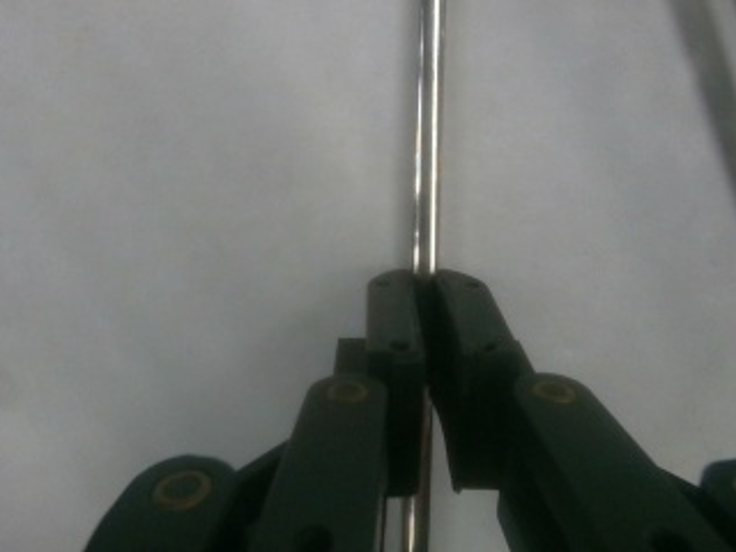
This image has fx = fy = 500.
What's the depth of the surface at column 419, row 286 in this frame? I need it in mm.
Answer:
100 mm.
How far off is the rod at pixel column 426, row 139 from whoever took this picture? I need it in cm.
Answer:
10.3 cm.
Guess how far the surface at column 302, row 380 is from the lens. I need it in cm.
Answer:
11.5 cm.
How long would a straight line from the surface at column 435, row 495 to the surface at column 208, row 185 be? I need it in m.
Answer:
0.083 m.
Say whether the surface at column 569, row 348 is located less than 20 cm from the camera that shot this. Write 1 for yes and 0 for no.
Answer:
1
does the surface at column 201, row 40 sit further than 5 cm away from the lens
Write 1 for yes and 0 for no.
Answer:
1
